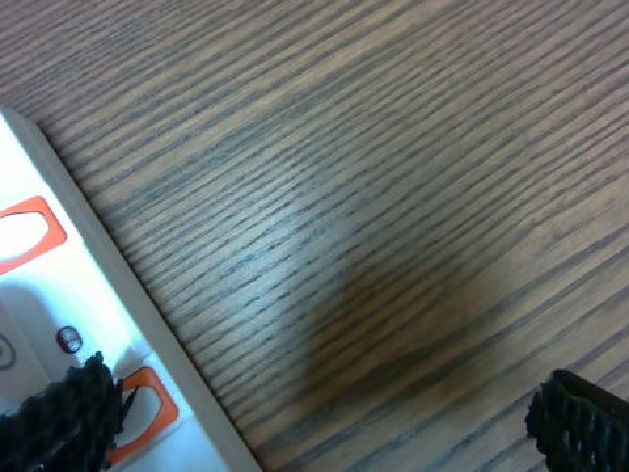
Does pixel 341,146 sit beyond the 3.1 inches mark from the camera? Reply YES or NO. YES
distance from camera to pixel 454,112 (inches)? 5.2
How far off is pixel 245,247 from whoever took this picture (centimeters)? 13.0
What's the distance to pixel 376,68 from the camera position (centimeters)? 13.5
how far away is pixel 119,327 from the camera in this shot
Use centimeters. 10.5
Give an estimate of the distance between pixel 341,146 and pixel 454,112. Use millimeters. 37
